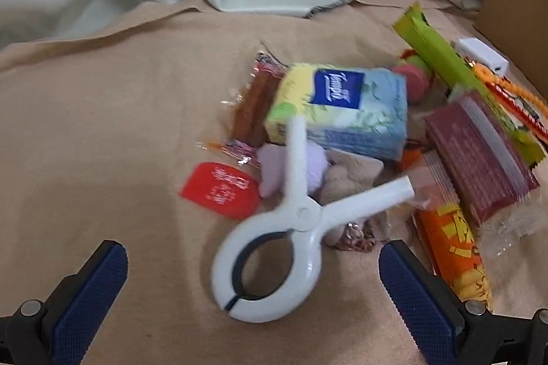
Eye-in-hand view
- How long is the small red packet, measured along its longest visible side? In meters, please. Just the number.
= 0.041
